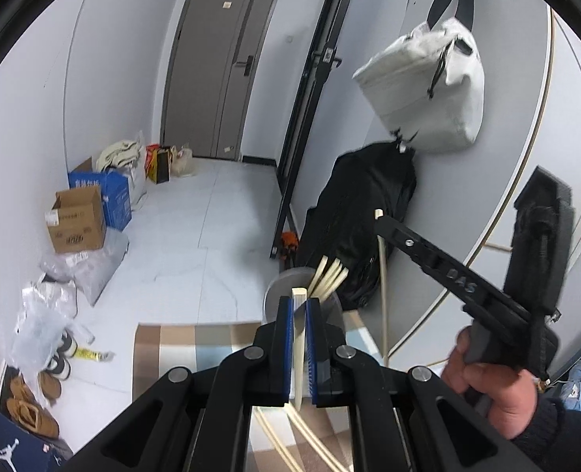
Q: the white tote bag at 428,86 vs the black backpack at 361,217, which is further away
A: The black backpack.
Q: the grey utensil holder at 284,288 vs the grey door at 215,68, which is further away
A: The grey door.
Q: the spot at pixel 97,296 vs the checked mat at 171,355, which is further away
A: The spot at pixel 97,296.
Q: the spot at pixel 131,366 vs the spot at pixel 222,240, which is further away
A: The spot at pixel 222,240.
Q: the spot at pixel 384,139 vs the spot at pixel 336,382, which is further away
A: The spot at pixel 384,139.
Q: the spot at pixel 174,186 vs the spot at pixel 193,379, which is further away
A: The spot at pixel 174,186.
